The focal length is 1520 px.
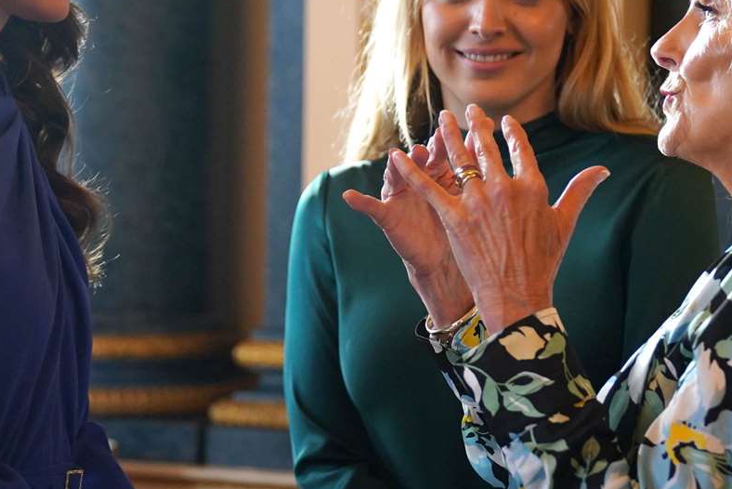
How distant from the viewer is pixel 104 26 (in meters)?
3.93

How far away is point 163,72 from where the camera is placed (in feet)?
13.0

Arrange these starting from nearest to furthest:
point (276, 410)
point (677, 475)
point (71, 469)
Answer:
point (677, 475) < point (71, 469) < point (276, 410)

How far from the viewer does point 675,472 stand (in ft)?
4.04

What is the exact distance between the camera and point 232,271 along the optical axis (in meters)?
4.30

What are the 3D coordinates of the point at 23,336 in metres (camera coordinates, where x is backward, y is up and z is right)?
(-1.41, -0.08, -0.32)

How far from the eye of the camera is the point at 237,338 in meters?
4.24

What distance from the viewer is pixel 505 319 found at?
4.43ft

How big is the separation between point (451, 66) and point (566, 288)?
0.36 meters

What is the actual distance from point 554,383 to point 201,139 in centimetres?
284

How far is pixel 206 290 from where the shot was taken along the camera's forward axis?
4.13 meters

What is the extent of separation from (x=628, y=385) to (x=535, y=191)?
0.20 m

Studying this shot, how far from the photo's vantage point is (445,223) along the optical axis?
1397 millimetres

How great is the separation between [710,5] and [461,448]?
0.63m

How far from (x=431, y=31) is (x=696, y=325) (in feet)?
2.67

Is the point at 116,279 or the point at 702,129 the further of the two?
the point at 116,279

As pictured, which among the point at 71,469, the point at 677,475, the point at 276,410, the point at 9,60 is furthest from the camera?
the point at 276,410

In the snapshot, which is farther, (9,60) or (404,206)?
(9,60)

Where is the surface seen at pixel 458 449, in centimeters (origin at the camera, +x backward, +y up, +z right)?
(-183, -25, 11)

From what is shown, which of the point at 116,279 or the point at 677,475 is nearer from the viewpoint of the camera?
the point at 677,475

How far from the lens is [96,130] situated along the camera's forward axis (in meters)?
3.96

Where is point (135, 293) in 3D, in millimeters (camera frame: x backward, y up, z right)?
(-4035, -129, -610)

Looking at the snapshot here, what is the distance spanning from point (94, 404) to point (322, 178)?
2187 mm
